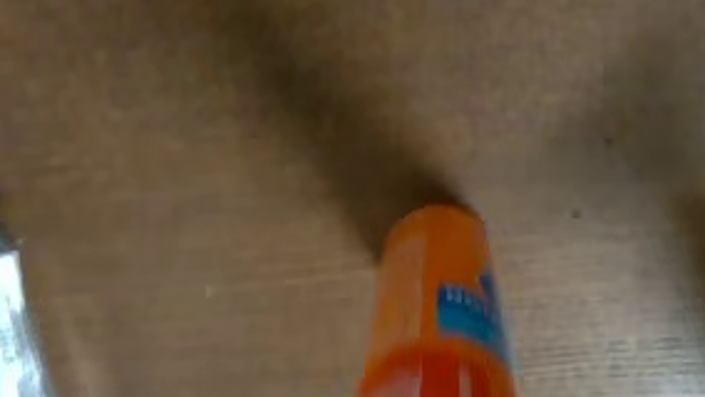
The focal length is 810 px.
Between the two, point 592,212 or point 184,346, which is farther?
point 184,346

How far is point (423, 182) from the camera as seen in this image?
0.196 meters

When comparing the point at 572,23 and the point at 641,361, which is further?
the point at 641,361

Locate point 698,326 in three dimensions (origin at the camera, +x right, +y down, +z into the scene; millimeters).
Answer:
(90, 33, 199)

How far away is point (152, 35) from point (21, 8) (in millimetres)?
30

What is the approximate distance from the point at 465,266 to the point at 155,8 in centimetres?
9.2

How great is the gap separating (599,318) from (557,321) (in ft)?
0.036

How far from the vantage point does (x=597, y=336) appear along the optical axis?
0.203m

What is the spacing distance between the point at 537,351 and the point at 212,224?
0.292 feet

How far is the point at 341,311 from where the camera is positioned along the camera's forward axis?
20.8cm

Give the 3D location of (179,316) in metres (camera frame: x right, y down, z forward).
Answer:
(-0.044, 0.031, 0.213)

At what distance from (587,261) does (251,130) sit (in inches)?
3.47

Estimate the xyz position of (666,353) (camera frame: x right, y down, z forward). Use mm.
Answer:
(83, 41, 202)

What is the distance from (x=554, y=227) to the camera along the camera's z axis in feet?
0.641

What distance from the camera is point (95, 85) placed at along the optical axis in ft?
0.648

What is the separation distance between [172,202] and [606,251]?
0.108m

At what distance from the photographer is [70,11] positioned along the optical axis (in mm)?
193

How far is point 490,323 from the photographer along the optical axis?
0.457 feet

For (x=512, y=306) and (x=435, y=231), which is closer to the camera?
(x=435, y=231)

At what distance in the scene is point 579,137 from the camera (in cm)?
18.9

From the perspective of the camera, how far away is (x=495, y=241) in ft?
0.650
